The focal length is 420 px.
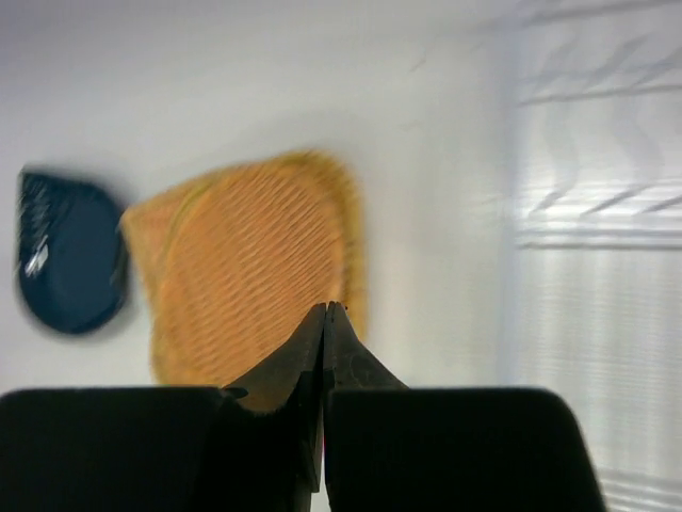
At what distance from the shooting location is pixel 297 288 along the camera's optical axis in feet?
0.938

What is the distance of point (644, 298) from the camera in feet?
0.914

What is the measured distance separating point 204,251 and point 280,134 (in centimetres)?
13.0

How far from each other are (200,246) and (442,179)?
0.199 meters

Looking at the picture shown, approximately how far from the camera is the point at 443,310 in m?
0.320

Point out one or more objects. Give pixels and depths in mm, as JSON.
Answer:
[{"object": "rack", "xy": [597, 268], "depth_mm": 290}]

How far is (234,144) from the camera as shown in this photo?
40.0 cm

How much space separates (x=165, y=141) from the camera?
43.0cm

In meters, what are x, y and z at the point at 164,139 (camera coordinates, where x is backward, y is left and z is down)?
(-0.430, 0.183, -0.123)

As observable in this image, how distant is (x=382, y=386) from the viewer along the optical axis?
79 millimetres

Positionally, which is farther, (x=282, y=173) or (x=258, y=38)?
(x=258, y=38)

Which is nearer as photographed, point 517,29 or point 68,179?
point 517,29

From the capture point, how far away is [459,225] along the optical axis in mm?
323

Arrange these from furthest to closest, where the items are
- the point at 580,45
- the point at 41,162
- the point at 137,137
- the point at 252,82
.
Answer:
1. the point at 41,162
2. the point at 137,137
3. the point at 252,82
4. the point at 580,45

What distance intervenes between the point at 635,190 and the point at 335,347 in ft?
0.930

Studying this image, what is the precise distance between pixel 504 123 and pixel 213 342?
27.4 centimetres

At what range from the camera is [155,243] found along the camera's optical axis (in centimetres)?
35.0

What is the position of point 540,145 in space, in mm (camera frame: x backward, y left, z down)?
(-311, -147, -84)
